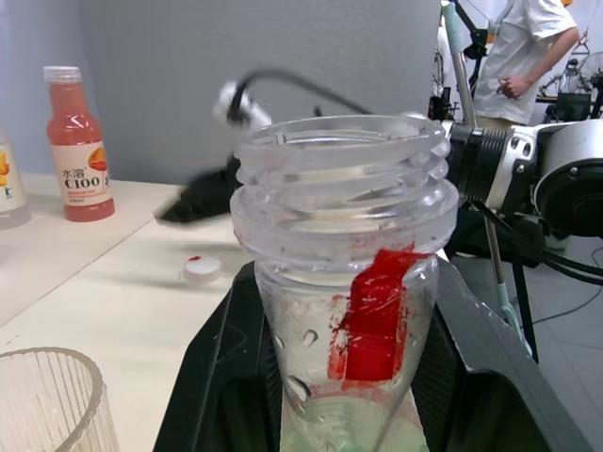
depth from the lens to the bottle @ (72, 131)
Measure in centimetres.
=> 48.0 cm
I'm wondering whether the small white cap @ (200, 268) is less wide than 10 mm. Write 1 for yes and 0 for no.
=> 0
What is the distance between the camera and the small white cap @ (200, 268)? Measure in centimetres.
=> 37.9 cm
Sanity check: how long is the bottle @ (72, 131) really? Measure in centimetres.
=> 20.0 cm
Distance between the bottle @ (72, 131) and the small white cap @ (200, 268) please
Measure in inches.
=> 10.9 in
